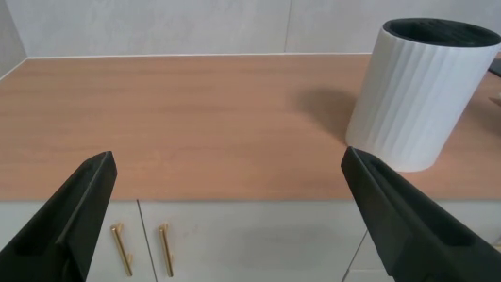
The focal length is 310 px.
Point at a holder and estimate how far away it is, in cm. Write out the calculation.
Position in the image: (421, 94)
Opposite edges: (369, 61), (463, 110)
Apparent size = √((463 − 369)² + (110 − 61)²) = 106 px
Physical size ≈ 14.6 cm
Distance = focal length × physical size ÷ apparent size = 310 × 14.6 ÷ 106 = 42.7 cm
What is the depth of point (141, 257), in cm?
60.2
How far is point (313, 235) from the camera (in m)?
0.552
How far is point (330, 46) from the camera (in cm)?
91.4
